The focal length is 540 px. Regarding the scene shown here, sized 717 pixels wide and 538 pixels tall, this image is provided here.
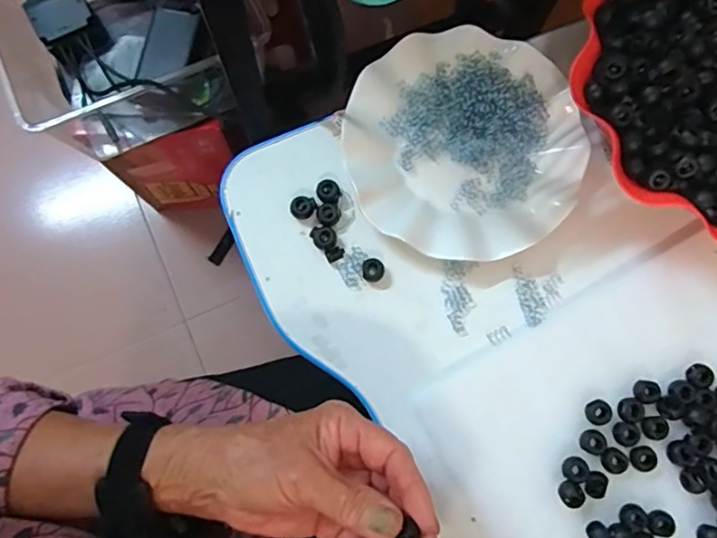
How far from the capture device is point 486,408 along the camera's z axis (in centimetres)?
39.0

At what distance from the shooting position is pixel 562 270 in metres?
0.417

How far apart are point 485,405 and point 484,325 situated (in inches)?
2.30

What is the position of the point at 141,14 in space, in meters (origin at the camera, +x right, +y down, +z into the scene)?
(-0.320, -0.376, 0.808)

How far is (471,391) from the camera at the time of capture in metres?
0.394

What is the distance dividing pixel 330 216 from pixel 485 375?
0.165 meters

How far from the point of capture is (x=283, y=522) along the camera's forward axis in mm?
312

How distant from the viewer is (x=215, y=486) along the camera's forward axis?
0.304 m

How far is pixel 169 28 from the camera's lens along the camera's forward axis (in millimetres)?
780

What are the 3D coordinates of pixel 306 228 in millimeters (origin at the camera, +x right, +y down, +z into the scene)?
(-40, -31, 416)

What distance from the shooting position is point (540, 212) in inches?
16.04

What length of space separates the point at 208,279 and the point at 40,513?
0.769 metres

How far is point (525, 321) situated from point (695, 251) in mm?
145

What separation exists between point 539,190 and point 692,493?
0.239 m

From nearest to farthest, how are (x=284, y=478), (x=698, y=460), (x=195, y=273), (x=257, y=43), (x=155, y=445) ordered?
(x=284, y=478)
(x=155, y=445)
(x=698, y=460)
(x=257, y=43)
(x=195, y=273)

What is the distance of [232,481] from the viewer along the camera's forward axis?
0.974 feet

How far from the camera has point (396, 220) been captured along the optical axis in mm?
399

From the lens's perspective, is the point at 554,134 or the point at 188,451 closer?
the point at 188,451

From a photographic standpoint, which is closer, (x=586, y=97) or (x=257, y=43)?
(x=586, y=97)

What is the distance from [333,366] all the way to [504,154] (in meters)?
0.211

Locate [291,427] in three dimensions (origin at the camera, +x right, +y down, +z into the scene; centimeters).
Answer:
(-3.8, 9.0, 30.9)

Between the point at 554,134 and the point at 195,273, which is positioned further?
the point at 195,273

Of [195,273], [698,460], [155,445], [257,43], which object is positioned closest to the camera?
[155,445]
